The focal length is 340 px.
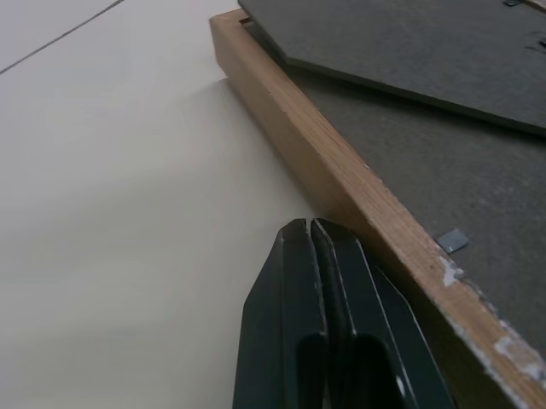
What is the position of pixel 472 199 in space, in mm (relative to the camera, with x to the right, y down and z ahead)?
(53, -2, 89)

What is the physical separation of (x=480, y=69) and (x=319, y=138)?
0.069m

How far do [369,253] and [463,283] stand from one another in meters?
0.021

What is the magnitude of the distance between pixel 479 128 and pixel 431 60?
1.14 inches

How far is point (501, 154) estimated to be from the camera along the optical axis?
9.8 cm

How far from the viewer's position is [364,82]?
0.103 m

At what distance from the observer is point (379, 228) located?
7.7cm

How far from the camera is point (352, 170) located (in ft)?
0.283

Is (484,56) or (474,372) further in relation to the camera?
(484,56)

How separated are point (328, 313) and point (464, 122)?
8.0 centimetres

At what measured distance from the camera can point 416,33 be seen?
0.393ft

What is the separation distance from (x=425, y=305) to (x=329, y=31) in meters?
0.092

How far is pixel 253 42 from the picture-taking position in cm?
11.5

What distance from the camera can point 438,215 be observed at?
86mm

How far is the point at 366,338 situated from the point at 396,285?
23 millimetres

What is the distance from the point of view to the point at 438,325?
0.067m

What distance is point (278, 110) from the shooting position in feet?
0.329

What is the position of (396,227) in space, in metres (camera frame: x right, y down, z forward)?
(0.028, 0.005, 0.077)

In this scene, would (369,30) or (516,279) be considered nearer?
(516,279)

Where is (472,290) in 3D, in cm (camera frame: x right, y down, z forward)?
(4.2, 1.8, 7.0)
